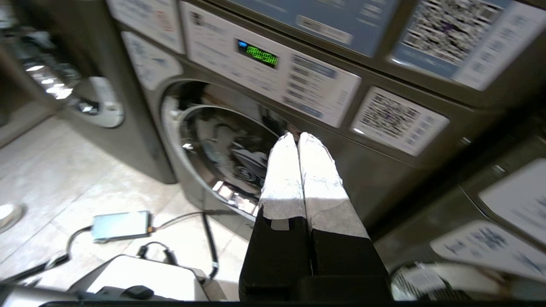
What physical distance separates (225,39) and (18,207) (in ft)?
4.294

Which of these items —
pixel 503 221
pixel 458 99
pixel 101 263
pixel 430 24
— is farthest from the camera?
pixel 101 263

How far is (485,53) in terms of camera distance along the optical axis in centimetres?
26.7

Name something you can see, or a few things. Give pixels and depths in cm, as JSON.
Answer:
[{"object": "tiled floor", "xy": [64, 171], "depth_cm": 126.5}, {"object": "phone", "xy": [122, 225], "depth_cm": 111.5}]

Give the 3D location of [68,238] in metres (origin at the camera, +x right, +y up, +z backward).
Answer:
(-0.834, -0.349, -1.118)

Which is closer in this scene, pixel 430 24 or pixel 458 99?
pixel 430 24

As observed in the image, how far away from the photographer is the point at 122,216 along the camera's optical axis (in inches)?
44.52

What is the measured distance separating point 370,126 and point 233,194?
1.888 feet

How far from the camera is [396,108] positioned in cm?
36.1

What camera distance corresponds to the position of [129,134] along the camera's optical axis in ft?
3.315

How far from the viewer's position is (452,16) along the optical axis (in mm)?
256

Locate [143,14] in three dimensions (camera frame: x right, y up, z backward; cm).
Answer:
(-22.0, 23.6, -46.6)

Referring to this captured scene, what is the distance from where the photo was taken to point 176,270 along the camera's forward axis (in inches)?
42.58

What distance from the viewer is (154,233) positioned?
1.152 m

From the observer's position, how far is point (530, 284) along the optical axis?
0.426m

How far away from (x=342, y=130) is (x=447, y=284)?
40.8cm

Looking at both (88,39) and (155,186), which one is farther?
(155,186)

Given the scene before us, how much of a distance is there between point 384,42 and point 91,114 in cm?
107.0
